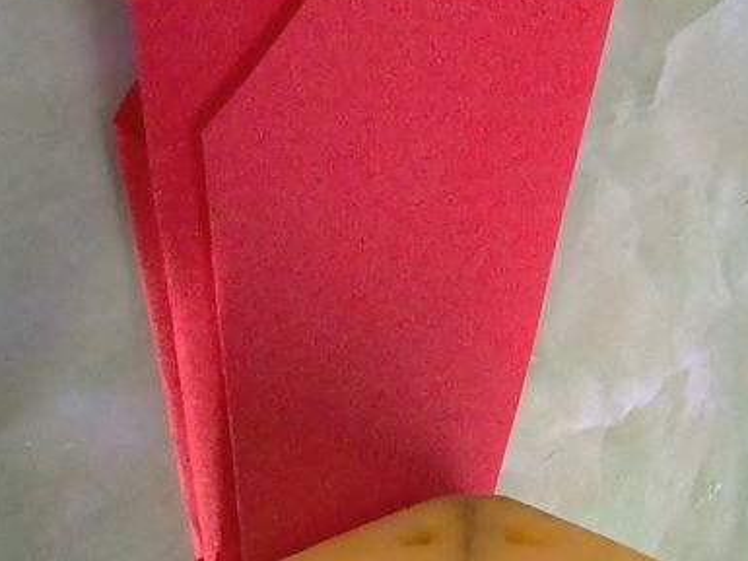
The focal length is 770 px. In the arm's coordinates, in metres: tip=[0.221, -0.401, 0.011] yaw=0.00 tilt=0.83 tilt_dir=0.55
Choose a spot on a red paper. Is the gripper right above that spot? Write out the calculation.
Red paper: pixel (383, 179)
Going straight down, the gripper lands at: (467, 490)
Gap right in the image ≈ -0.015 m
Gap up in the image ≈ 0.039 m
Image right, in the arm's axes = (cos(yaw), sin(yaw)) = (cos(0.00), sin(0.00)) = (1.000, 0.000)
Image up, in the arm's axes = (-sin(yaw), cos(yaw)) = (0.000, 1.000)
Move = gap right × image right + gap up × image up = -0.015 × (1.000, 0.000) + 0.039 × (0.000, 1.000) = (-0.015, 0.039) m
Target = tip + move = (0.221, -0.401) + (-0.015, 0.039) = (0.206, -0.362) m
Length of the move = √((-0.015)² + 0.039²) = 0.042 m
Lined up (within 0.02 m)? 0.042 ≥ 0.02, so no
